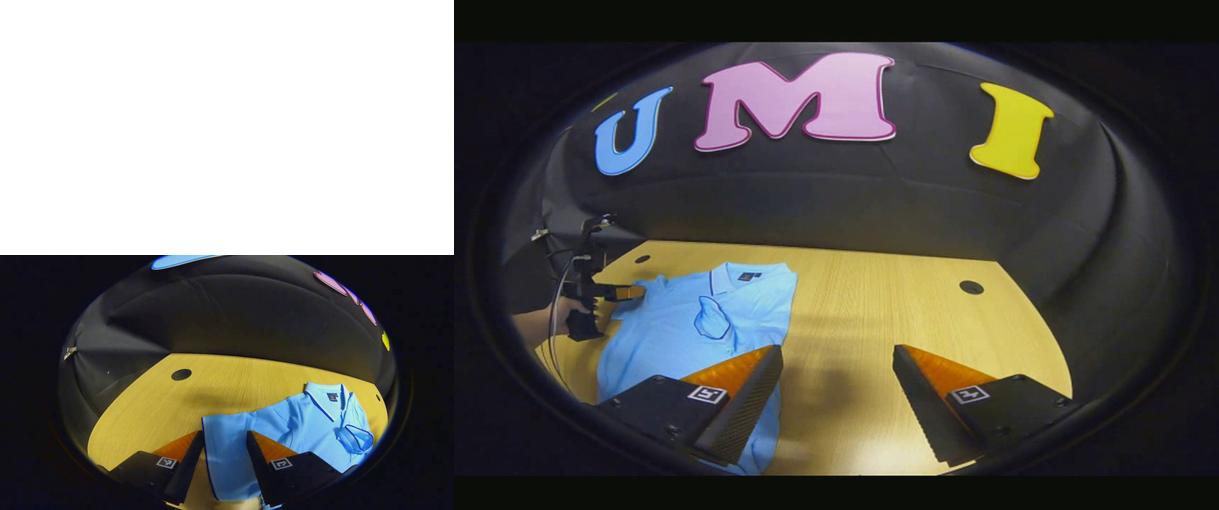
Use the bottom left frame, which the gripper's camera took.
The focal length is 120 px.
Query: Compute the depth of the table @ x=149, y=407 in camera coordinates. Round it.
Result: Roughly 17 cm
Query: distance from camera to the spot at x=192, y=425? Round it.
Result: Roughly 15 cm
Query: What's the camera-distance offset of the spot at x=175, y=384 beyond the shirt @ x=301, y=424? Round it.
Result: Roughly 8 cm
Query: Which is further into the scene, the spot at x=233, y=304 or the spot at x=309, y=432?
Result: The spot at x=233, y=304
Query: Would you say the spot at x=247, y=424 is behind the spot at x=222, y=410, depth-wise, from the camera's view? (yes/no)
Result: No
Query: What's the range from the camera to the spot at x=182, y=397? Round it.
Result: Roughly 19 cm
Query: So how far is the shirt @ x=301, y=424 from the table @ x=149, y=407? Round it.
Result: Roughly 25 cm
